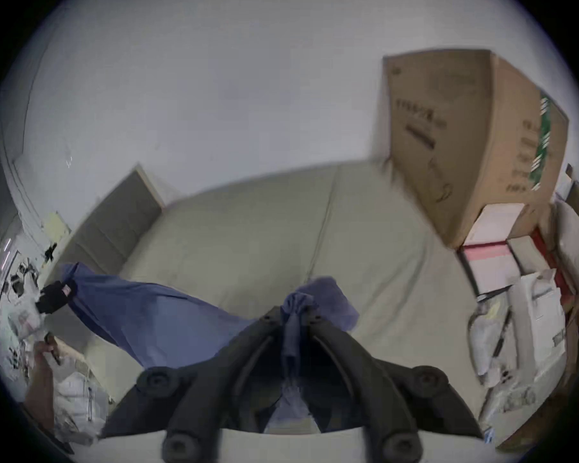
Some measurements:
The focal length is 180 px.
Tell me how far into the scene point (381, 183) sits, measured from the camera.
Around 65.0 cm.
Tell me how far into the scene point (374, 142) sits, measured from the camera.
Around 76.5 cm.
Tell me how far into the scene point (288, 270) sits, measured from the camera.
Around 47.7 cm.
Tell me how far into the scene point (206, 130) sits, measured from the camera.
Around 78.8 cm.
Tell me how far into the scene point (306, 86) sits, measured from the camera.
Around 62.0 cm.
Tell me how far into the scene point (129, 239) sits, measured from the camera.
Around 83.1 cm.
